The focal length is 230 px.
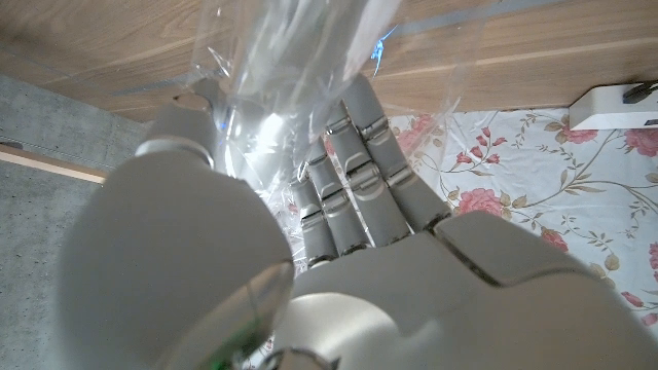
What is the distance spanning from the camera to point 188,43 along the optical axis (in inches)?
15.85

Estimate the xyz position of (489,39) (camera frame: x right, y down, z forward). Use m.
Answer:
(0.226, -0.190, 0.312)

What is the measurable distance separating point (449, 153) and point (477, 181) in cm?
7.8

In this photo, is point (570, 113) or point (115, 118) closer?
point (570, 113)

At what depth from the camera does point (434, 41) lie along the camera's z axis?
1.075 ft

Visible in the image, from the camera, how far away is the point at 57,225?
0.742m

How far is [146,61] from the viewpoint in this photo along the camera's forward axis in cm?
47.4

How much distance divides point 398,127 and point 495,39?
26.7 cm

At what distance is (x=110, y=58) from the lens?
1.576ft

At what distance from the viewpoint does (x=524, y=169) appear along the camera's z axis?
17.85 inches

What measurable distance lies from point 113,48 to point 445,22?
592mm

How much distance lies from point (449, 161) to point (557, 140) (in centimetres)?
18.4

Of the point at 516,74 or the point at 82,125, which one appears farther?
the point at 82,125

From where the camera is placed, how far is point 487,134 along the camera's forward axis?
1.606 feet

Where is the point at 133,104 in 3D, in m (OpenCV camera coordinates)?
(-0.608, -0.253, 0.730)

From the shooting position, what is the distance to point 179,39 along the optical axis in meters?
0.395

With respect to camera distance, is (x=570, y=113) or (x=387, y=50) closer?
(x=387, y=50)
